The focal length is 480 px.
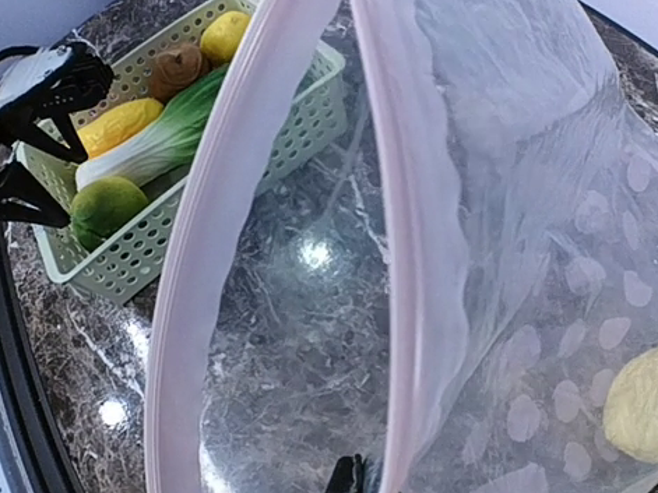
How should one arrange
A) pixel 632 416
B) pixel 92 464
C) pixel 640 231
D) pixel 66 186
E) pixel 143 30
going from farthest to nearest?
pixel 143 30
pixel 66 186
pixel 92 464
pixel 640 231
pixel 632 416

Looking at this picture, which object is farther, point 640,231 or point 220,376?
point 220,376

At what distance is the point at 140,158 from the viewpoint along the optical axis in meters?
0.417

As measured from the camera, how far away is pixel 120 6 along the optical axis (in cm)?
66.3

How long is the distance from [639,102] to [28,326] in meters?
0.651

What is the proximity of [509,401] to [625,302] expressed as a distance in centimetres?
11.0

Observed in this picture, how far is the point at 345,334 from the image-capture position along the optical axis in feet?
1.162

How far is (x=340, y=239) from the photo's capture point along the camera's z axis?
0.390 metres

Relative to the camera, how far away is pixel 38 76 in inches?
9.67

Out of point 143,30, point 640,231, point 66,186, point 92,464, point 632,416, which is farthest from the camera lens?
point 143,30

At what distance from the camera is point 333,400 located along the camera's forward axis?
1.098ft

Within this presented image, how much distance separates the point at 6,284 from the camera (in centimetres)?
45.5

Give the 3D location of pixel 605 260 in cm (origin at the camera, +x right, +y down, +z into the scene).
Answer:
(19.7, 1.1, 30.2)

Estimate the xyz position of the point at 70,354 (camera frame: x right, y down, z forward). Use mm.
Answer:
(-243, 101, 399)

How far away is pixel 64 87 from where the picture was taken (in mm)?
247

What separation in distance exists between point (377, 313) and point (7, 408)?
376mm

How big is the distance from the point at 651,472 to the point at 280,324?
296 millimetres

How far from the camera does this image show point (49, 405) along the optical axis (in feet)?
1.248

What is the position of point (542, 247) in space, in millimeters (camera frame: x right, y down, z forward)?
(147, 2, 308)

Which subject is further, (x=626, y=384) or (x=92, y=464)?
(x=92, y=464)

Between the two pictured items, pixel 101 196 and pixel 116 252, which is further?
pixel 101 196

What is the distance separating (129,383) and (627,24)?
63.9cm

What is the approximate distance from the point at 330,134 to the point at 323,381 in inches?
8.50
